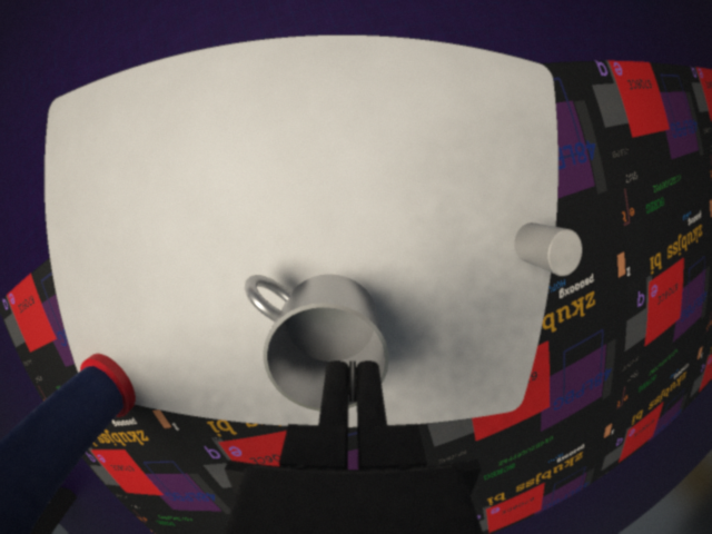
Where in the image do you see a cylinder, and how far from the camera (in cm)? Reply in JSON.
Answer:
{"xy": [549, 247], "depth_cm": 22.4}

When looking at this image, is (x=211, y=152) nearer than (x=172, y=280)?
Yes

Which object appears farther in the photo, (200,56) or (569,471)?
(569,471)

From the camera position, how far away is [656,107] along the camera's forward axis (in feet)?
0.813

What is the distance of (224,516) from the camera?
370 mm

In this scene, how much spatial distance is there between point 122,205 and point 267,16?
0.930 metres

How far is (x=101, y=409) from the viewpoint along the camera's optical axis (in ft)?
0.806

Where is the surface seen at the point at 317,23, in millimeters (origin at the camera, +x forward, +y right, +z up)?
(792, -124, 788)

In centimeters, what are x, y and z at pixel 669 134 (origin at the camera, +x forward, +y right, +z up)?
(25.6, 45.3, 19.2)

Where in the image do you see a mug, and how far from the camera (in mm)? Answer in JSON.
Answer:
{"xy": [317, 333], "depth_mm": 292}

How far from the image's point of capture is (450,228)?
0.911 ft

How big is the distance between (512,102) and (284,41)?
22.7cm

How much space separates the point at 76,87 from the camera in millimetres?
766

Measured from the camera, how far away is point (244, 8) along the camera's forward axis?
76.1 cm

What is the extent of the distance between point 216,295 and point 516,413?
38.2 cm

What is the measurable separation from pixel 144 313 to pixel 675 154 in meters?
0.738

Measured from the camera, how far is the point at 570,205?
277mm

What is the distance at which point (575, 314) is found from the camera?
30.5 cm

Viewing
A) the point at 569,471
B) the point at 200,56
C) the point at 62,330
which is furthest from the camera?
the point at 569,471
